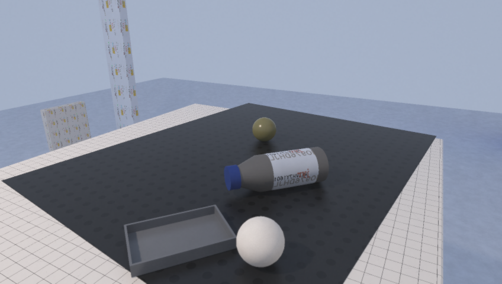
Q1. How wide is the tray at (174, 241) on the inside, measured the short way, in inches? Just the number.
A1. 2.4

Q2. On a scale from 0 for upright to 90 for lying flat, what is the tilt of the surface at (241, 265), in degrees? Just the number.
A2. 90

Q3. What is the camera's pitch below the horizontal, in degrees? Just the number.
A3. 20

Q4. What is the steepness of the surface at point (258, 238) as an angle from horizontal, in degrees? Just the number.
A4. 48

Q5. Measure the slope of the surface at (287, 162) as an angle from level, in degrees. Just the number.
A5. 43

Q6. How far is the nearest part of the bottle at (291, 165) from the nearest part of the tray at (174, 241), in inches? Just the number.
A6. 1.3

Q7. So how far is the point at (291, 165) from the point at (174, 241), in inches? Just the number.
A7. 6.5

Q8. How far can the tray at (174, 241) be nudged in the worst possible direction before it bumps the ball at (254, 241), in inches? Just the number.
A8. 0.3

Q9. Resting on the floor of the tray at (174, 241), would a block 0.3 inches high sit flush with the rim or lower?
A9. Yes

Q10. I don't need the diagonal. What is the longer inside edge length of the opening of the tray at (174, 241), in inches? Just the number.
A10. 3.6

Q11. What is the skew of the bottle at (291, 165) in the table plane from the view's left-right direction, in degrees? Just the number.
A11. 20

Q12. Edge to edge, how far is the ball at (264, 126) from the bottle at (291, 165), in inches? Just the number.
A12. 4.9

